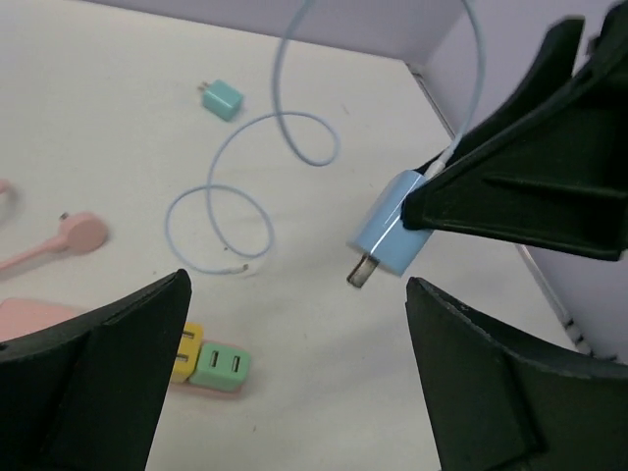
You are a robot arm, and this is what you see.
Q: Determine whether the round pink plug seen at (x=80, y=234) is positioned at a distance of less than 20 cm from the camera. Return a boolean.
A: False
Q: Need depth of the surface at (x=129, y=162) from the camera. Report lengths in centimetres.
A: 43.1 cm.
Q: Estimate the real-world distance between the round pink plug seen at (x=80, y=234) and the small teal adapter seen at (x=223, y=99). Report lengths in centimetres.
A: 25.9 cm.
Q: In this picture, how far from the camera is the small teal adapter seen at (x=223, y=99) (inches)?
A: 20.1 in.
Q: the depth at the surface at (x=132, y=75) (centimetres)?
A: 49.4 cm.
